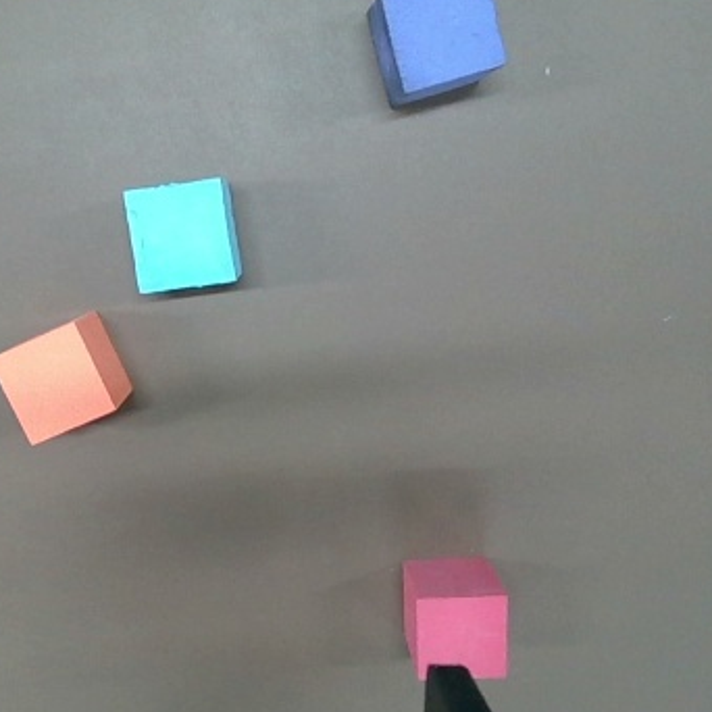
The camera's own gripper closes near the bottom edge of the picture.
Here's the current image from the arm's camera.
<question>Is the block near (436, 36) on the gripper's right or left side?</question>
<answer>right</answer>
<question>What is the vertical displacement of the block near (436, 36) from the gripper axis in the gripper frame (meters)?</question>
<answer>0.224 up</answer>
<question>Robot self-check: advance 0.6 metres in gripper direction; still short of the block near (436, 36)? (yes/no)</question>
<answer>no</answer>
